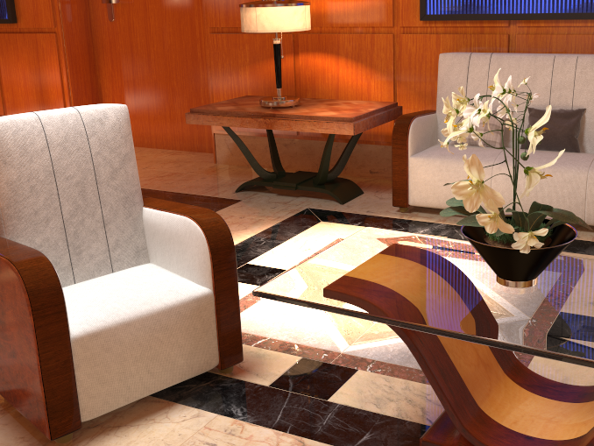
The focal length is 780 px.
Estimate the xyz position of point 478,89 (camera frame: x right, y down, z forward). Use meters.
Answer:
(1.12, -0.82, 4.72)

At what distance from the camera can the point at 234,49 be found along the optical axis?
593 cm

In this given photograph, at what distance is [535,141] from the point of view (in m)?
2.07

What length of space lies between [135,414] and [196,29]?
4477mm

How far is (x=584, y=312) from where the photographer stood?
2.06 metres

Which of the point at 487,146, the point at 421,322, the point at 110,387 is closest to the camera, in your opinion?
the point at 421,322

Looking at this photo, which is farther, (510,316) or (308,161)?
(308,161)

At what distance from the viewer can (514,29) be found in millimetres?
4822

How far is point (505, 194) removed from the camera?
435cm

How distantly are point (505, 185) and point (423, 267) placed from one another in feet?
6.80

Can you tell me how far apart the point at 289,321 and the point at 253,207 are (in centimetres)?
184

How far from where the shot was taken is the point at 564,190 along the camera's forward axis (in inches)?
164

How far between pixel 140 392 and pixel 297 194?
2.86 m

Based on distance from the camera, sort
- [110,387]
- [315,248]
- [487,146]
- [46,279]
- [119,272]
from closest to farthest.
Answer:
[46,279] < [110,387] < [119,272] < [315,248] < [487,146]

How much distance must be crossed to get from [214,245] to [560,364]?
1331 millimetres

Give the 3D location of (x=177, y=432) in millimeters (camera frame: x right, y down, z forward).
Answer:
(-380, 668, 2529)

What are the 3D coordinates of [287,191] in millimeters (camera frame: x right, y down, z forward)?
(-62, -220, 5405)

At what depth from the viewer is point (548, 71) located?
450 cm

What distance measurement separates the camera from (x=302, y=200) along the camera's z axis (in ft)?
16.9

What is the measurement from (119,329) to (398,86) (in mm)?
3347

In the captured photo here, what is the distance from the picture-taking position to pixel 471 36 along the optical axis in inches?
195

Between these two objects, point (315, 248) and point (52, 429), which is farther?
point (315, 248)

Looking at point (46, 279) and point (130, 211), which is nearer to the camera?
point (46, 279)
